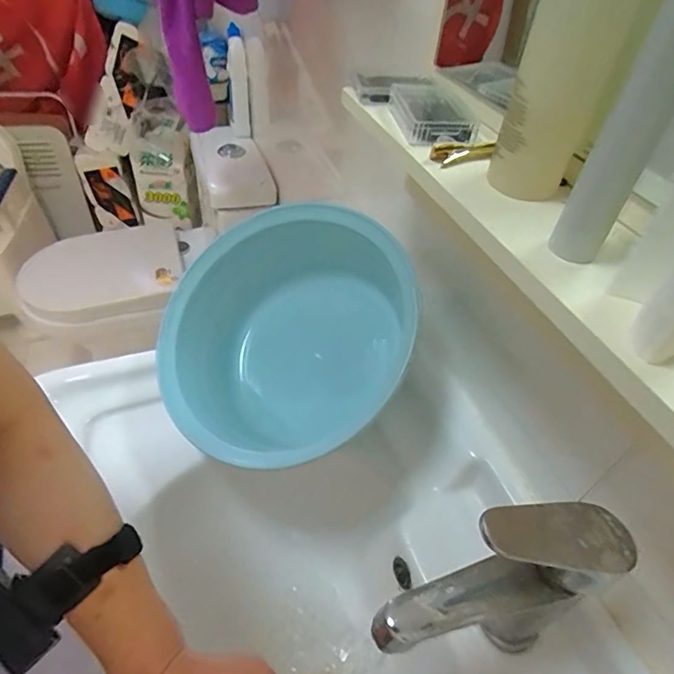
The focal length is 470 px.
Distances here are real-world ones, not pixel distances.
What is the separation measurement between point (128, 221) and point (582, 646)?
2.008 metres

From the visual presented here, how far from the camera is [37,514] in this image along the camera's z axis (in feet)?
1.026

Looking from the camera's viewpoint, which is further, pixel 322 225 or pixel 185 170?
pixel 185 170

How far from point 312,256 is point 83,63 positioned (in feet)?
5.822

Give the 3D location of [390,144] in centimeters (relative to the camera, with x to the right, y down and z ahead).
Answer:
(4.2, -15.1, 36.8)

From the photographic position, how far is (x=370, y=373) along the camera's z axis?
539mm

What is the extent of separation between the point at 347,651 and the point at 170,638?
8.79 inches

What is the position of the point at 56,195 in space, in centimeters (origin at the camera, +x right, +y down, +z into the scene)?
(-108.1, -54.7, 182.9)

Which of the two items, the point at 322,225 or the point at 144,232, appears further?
the point at 144,232

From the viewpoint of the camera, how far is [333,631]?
1.581 ft

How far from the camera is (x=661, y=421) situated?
7.71 inches

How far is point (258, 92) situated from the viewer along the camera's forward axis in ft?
3.962

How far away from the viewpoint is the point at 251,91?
1.214m

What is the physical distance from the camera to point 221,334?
22.67 inches

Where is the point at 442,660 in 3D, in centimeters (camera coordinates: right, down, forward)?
(9.1, 28.1, 41.0)

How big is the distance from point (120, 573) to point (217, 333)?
0.298 meters

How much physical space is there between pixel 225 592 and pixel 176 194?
157.3 cm

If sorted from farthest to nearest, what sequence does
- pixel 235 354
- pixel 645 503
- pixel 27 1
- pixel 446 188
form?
pixel 27 1 → pixel 235 354 → pixel 645 503 → pixel 446 188

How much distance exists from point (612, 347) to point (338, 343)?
1.196 feet

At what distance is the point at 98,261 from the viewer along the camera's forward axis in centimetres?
184.1

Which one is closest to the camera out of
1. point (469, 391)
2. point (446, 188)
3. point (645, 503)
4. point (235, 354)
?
point (446, 188)

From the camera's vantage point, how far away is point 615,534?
289 millimetres
